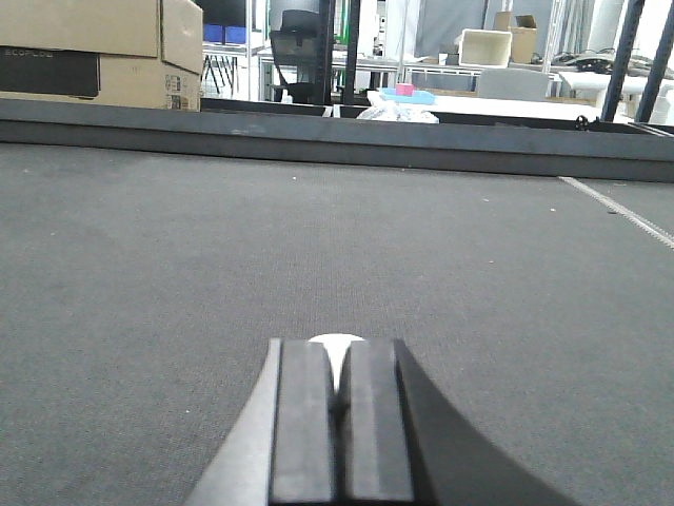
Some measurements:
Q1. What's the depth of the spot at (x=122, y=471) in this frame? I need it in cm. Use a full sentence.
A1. Measured from the camera, the spot at (x=122, y=471) is 27.8 cm away.

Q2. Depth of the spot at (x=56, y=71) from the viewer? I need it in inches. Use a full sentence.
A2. The z-distance from the camera to the spot at (x=56, y=71) is 35.1 in.

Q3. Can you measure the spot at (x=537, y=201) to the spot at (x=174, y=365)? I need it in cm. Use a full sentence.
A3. A string stretched from the spot at (x=537, y=201) to the spot at (x=174, y=365) would measure 60.0 cm.

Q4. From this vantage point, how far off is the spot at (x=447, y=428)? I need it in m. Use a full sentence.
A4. The camera sees the spot at (x=447, y=428) at a depth of 0.084 m.

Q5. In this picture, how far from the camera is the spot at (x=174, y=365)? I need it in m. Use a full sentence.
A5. Relative to the camera, the spot at (x=174, y=365) sits at a depth of 0.364 m.

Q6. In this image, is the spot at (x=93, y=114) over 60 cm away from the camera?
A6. Yes

